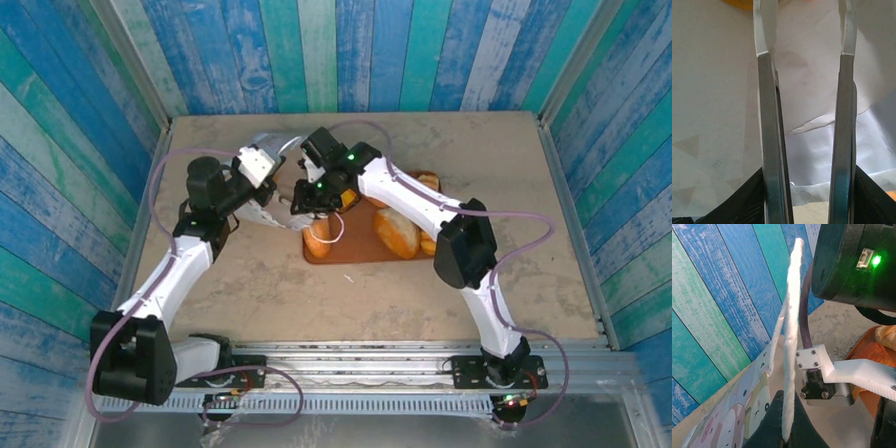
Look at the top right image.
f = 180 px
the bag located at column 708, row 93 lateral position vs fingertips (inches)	left 6.5
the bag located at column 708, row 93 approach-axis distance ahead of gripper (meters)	0.205
